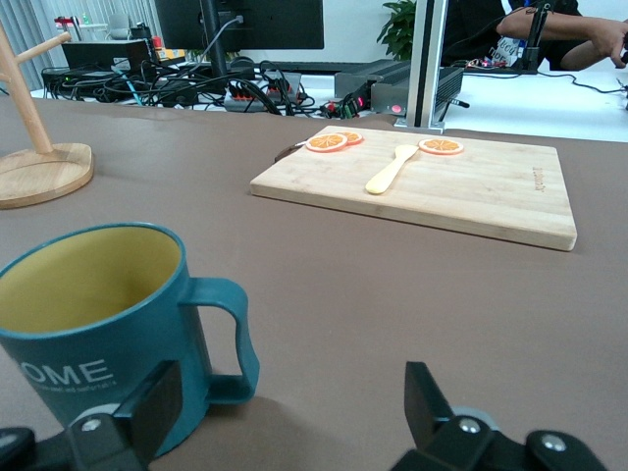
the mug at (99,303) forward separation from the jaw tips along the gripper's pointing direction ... 5.5 centimeters
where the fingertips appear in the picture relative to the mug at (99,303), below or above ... Below
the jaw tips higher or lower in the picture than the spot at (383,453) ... Higher
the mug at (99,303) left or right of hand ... Left
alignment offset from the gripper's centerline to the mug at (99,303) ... 11.5 centimeters left, then 2.1 centimeters up
